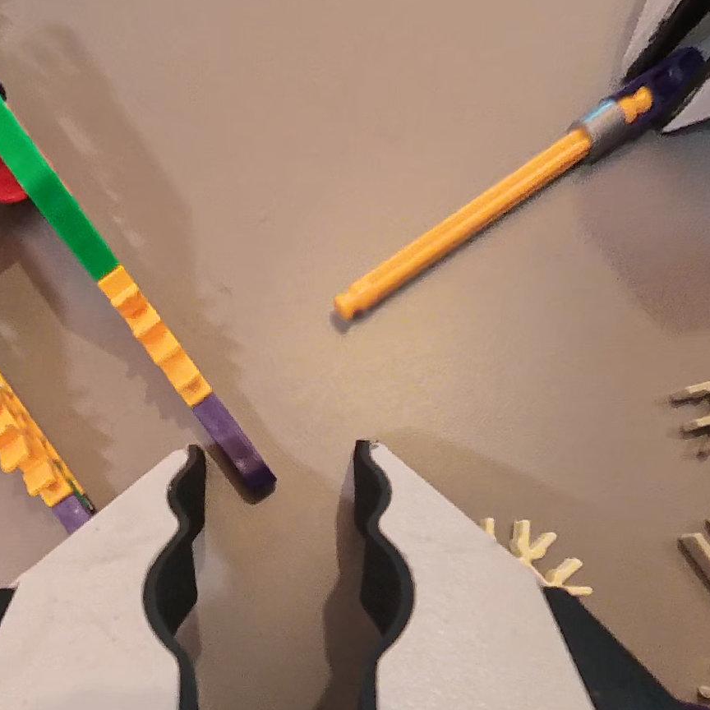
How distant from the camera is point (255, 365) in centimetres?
15.9

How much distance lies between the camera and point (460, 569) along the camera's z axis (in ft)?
0.308

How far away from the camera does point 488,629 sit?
8.2cm

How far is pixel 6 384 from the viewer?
0.147 meters
